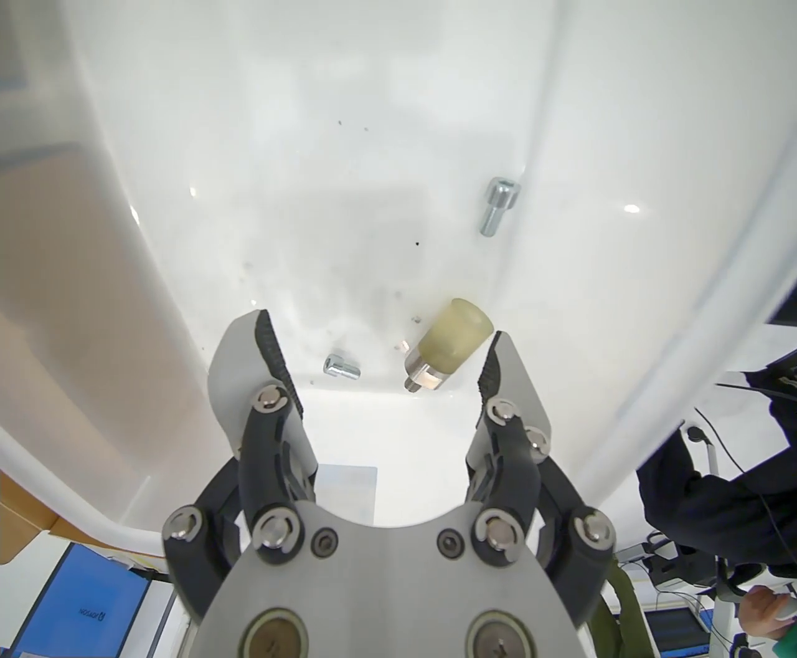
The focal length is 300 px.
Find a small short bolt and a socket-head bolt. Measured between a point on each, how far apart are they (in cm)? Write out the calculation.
Small short bolt: pixel (342, 367), depth: about 18.3 cm
Socket-head bolt: pixel (497, 205), depth: about 12.3 cm
Gap across the image: about 10.4 cm
Depth gap = 18.3 - 12.3 = 6.0 cm
Distance = sqrt(gap across the image^2 + depth gap^2) = sqrt(10.4^2 + 6.0^2) = 12.0 cm
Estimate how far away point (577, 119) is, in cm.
10.3
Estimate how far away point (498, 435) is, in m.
0.084
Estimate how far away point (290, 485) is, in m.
0.074
